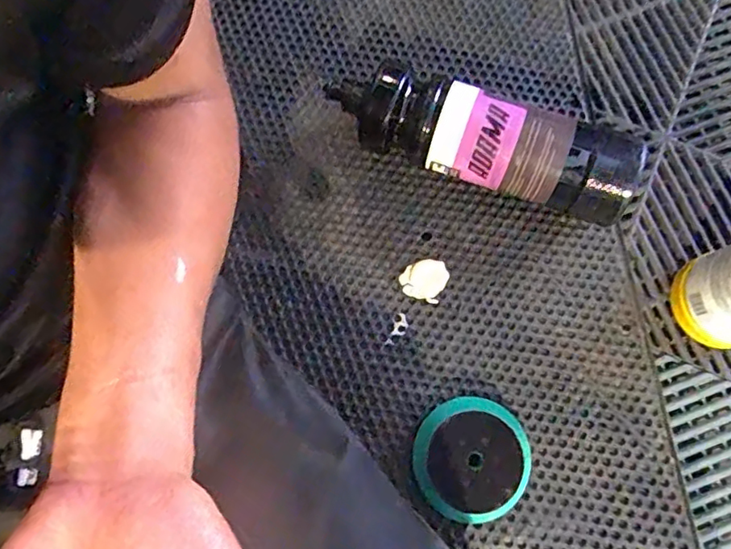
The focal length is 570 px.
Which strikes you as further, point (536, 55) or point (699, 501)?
point (536, 55)

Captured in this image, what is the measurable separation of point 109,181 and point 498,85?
388 mm

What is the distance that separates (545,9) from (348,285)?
1.153 ft

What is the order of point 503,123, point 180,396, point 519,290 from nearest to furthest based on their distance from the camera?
point 180,396, point 503,123, point 519,290

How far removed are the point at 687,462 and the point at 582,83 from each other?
36.1cm

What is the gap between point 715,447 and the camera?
478 millimetres

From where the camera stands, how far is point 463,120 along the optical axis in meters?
0.464

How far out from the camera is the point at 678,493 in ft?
1.520

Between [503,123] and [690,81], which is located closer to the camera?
[503,123]

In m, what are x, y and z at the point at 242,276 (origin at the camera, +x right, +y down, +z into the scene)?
(-0.113, 0.002, 0.532)

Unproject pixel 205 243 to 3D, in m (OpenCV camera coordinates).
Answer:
(-0.086, -0.017, 0.312)

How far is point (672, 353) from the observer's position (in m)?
0.495

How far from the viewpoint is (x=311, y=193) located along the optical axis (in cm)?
53.7

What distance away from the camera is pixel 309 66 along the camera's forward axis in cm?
56.1

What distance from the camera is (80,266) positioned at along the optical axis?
0.297 m

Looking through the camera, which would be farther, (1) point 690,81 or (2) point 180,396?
(1) point 690,81

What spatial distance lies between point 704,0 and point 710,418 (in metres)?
0.408

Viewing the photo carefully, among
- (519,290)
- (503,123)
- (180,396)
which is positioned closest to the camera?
(180,396)

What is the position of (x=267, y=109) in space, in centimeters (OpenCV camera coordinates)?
(-9.5, -16.2, 55.3)

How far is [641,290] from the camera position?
0.504 meters

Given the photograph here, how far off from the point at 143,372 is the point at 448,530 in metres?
0.311

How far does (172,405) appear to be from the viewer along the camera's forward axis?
0.271 metres
